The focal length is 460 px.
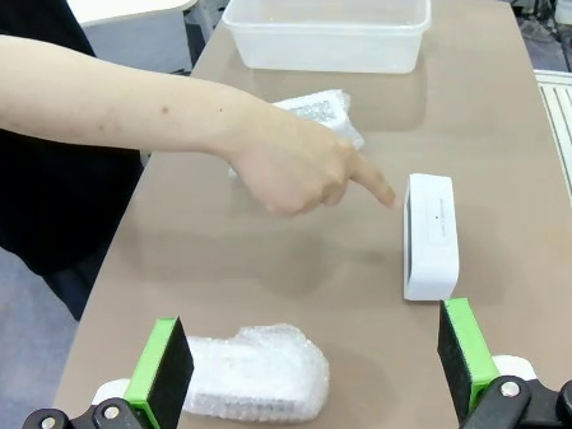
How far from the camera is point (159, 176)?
644 mm

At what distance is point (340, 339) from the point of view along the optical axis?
474mm

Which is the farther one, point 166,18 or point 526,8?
point 166,18

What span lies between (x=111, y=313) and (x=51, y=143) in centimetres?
24.8

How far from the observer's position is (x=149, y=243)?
1.890ft

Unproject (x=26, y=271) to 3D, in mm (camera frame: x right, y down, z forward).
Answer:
(-1095, 251, 1735)

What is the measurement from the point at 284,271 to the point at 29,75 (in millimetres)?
342

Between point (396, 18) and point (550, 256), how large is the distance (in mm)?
524

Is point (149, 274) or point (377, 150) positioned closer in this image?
point (149, 274)

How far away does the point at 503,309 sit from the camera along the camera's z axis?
46.5cm

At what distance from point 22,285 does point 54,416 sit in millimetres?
1934

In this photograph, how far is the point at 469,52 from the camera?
0.728 metres

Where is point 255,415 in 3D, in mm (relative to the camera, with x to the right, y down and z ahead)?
(-28, 180, 387)

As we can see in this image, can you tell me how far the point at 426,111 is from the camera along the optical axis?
0.655m

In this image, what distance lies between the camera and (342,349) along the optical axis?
468 mm

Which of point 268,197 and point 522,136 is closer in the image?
point 268,197

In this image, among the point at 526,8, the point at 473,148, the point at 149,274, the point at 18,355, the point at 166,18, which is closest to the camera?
the point at 149,274

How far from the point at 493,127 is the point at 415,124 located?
117 millimetres

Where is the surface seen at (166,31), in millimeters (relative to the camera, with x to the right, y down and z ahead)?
(-736, -1101, 2593)

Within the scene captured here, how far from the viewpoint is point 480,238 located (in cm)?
52.1

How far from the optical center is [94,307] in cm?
52.9

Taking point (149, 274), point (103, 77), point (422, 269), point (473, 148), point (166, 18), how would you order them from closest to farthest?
point (103, 77) < point (422, 269) < point (149, 274) < point (473, 148) < point (166, 18)

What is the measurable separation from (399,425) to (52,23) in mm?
641
